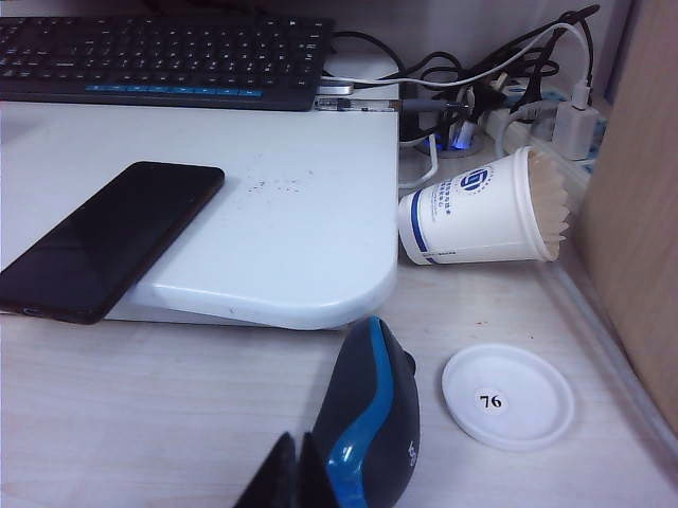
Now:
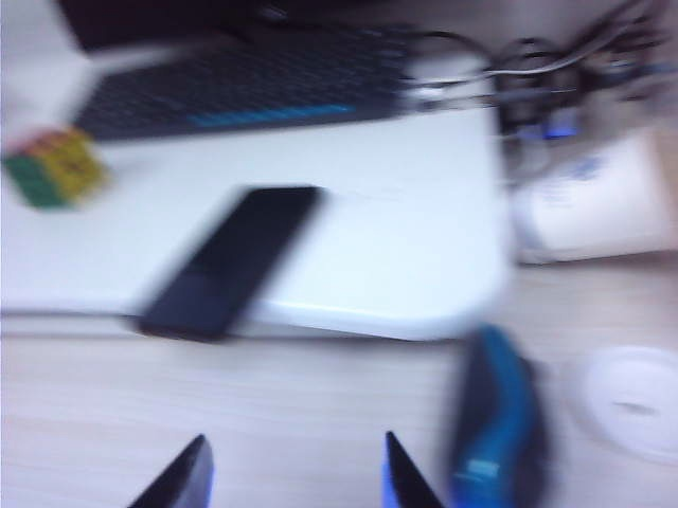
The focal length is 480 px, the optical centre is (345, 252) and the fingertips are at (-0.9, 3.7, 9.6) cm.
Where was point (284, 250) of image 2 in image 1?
[171, 231]
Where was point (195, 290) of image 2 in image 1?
[62, 266]
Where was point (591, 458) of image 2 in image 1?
[450, 445]
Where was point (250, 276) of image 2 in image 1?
[129, 255]
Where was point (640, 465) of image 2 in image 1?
[489, 451]
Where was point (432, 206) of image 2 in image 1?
[330, 202]
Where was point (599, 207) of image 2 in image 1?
[476, 216]
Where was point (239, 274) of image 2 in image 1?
[117, 252]
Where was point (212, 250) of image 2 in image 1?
[85, 224]
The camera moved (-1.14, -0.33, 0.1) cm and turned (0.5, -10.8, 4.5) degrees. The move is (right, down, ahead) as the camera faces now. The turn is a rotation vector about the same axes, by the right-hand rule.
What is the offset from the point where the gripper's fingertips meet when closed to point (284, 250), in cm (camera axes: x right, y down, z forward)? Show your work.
In image 1: (171, 231)
Lens distortion: small
With the camera's turn undone = (171, 231) rotated by (-0.5, 10.8, -4.5) degrees = (267, 246)
Parallax in x = 267 - 284 = -17 px
Pixels from centre = 267 - 345 = -78 px
Depth = (focal length * move right - pixels from centre * move ahead) / parallax = (480 * (-1.14) - (-78) * 0.1) / (-17) = (-547.2 - (-7.8)) / (-17) = -539.4 / (-17) = 31.7 cm
Right of the camera = (x - centre x) * depth / focal length = (284 - 345) * 31.7 / 480 = -4.0 cm
Down from the camera = (y - centre y) * depth / focal length = (250 - 252) * 31.7 / 480 = -0.1 cm
Offset = (right, down, depth) - fingertips = (-4.0, -0.1, 31.7) - (-0.9, 3.7, 9.6) = (-3.1, -3.8, 22.1) cm
Is that point where the fingertips would close? no
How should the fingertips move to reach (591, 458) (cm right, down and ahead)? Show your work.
In image 1: (450, 445)
Lens distortion: small
With the camera's turn undone = (450, 445) rotated by (-0.5, 10.8, -4.5) degrees = (567, 450)
Parallax in x = 567 - 591 = -24 px
Pixels from centre = 567 - 345 = 222 px
Depth = (focal length * move right - pixels from centre * move ahead) / parallax = (480 * (-1.14) - 222 * 0.1) / (-24) = (-547.2 - 22.2) / (-24) = -569.4 / (-24) = 23.7 cm
Right of the camera = (x - centre x) * depth / focal length = (591 - 345) * 23.7 / 480 = 12.1 cm
Down from the camera = (y - centre y) * depth / focal length = (458 - 252) * 23.7 / 480 = 10.2 cm
Offset = (right, down, depth) - fingertips = (12.1, 10.2, 23.7) - (-0.9, 3.7, 9.6) = (13.0, 6.5, 14.1) cm
Is that point where the fingertips would close? no
